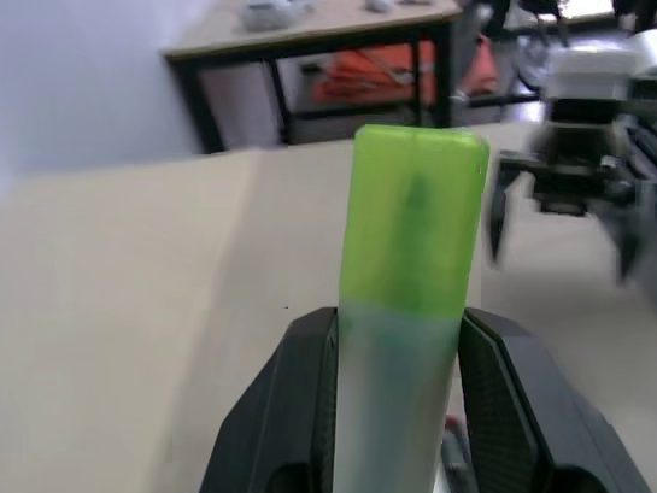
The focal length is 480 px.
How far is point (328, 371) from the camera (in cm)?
7.6
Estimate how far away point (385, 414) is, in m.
0.097
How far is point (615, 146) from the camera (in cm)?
30.4
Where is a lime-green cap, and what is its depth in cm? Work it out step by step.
Position in the image: (417, 177)
Opposite edges: (404, 309), (423, 130)
Span in pixels = sqrt((423 - 404)**2 + (309 - 130)**2) = 180 px
Physical span ~ 3.4 cm
Depth = focal length * physical span / span in pixels = 480 * 3.4 / 180 = 9.1 cm
